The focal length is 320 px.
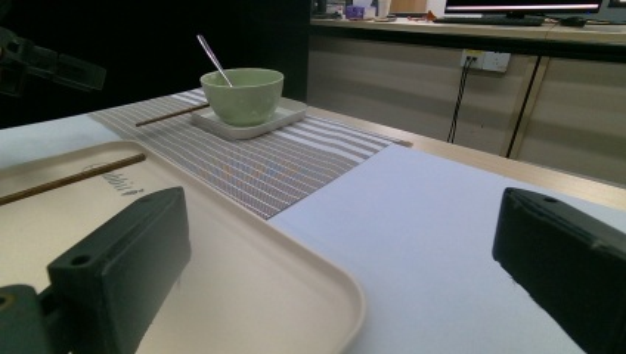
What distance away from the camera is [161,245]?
0.241 ft

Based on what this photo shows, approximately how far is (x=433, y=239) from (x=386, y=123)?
1.42 meters

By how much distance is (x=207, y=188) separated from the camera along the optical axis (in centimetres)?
30.2

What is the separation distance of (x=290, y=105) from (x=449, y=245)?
1.228 feet

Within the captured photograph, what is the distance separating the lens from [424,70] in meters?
1.40

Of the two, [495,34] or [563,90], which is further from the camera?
[563,90]

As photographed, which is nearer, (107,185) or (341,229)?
(341,229)

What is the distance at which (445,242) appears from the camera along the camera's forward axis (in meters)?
0.25

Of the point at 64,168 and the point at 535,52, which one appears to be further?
the point at 535,52

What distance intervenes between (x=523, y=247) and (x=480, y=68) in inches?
55.43

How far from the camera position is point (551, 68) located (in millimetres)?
1158

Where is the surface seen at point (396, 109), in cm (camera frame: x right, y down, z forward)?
(40.5, -32.2, 155.0)

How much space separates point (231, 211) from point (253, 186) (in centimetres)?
5.4

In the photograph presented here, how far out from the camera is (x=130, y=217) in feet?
0.23

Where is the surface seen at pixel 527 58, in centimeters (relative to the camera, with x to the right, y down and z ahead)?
(79.1, -43.5, 117.0)

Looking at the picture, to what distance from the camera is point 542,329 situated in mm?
184

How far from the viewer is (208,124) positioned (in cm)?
46.4
